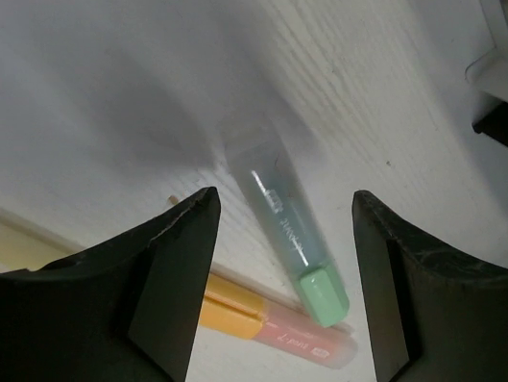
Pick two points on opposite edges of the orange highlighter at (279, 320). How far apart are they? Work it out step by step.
Actual size ≈ 2.1 cm
Opposite edges: (269, 344), (285, 307)
Apparent size = √((285 − 269)² + (344 − 307)²) = 40 px
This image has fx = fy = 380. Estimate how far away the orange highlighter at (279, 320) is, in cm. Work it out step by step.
Depth = focal length × actual size ÷ apparent size = 380 × 2.1 ÷ 40 = 19.9 cm
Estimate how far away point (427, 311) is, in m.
0.062
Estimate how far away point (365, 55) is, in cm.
15.9
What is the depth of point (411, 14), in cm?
15.6
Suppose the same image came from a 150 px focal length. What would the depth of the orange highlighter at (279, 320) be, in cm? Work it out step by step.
Depth = focal length × actual size ÷ apparent size = 150 × 2.1 ÷ 40 = 7.9 cm
